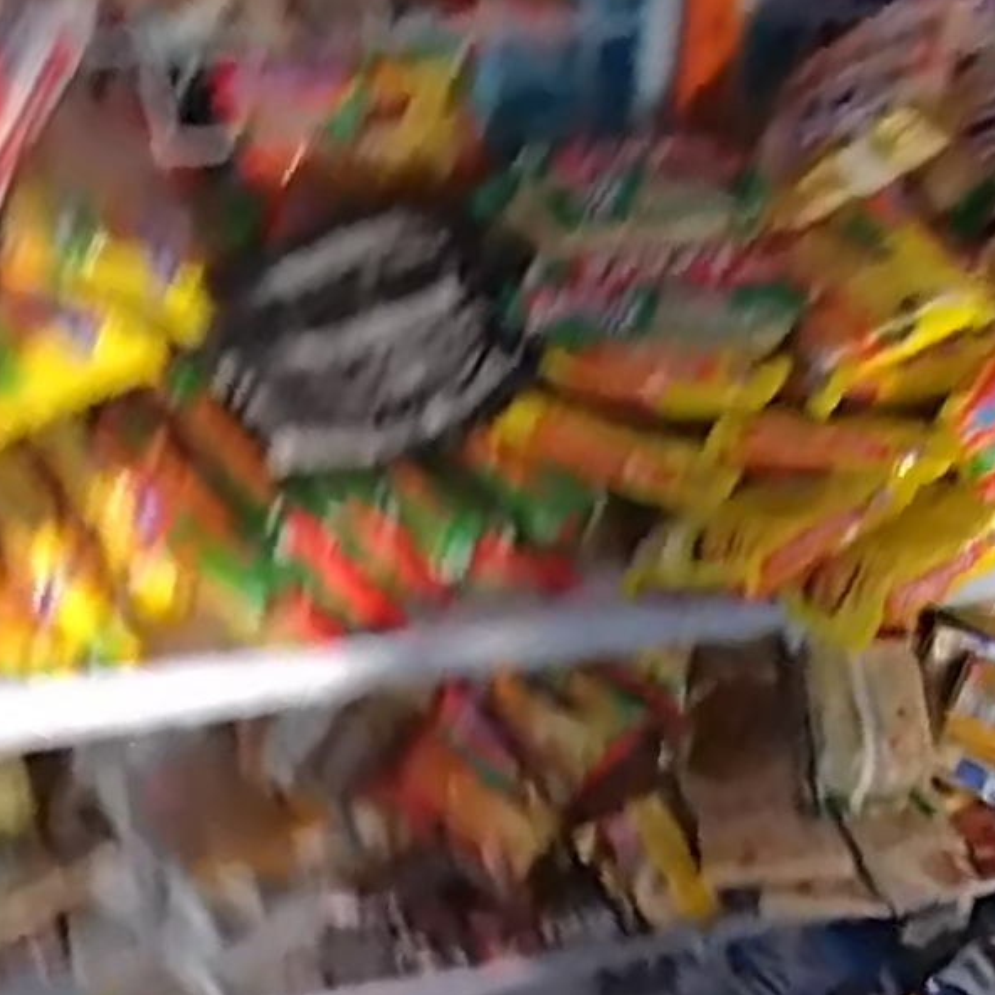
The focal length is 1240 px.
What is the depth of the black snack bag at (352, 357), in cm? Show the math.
Edge pixels: (223, 404), (514, 280)
Real span ≈ 16.1 cm
Span in pixels = √((514 - 223)² + (404 - 280)²) = 316 px
Distance from the camera = focal length × real span / span in pixels = 1240 × 16.1 / 316 = 63.2 cm
